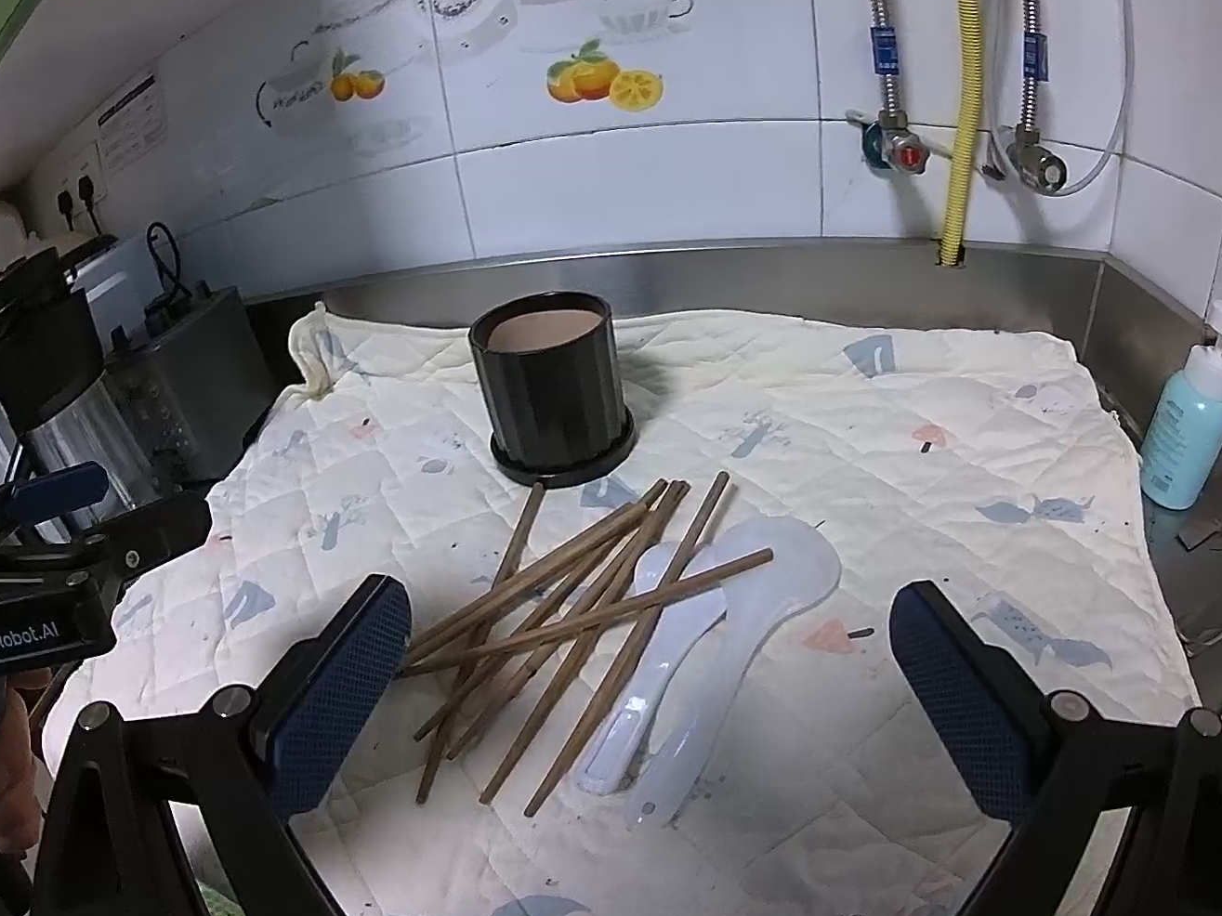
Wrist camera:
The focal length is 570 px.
Assuming x increases rightward, does the quilted cloth at (971, 463) have a larger x-coordinate than the image's centre pixel?
Yes
For the quilted cloth at (971, 463) to come late in a sideways sweep across the picture, which side should the sweep start on, right or left?
Left
